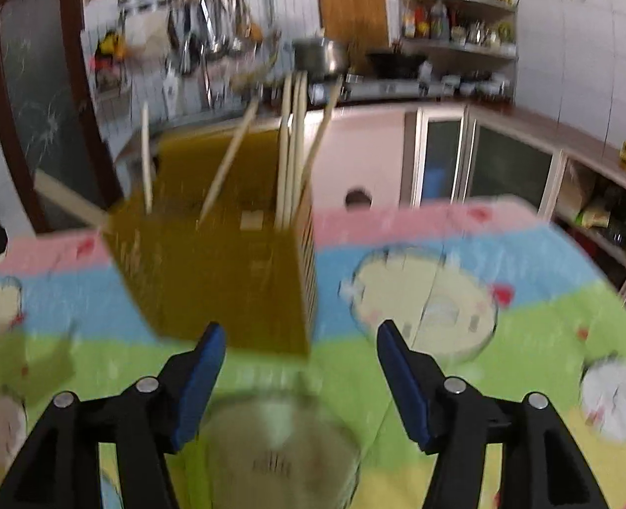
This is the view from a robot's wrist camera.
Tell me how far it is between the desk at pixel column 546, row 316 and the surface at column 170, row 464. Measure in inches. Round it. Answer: about 14 in
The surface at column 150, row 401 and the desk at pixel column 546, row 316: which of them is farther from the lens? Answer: the desk at pixel column 546, row 316
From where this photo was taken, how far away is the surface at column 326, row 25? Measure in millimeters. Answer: about 1289 mm
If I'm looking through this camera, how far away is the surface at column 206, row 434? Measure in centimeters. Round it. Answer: about 18 cm
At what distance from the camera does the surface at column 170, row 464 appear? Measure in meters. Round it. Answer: about 0.16 m
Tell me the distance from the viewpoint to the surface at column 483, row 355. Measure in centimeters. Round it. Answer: about 22 cm
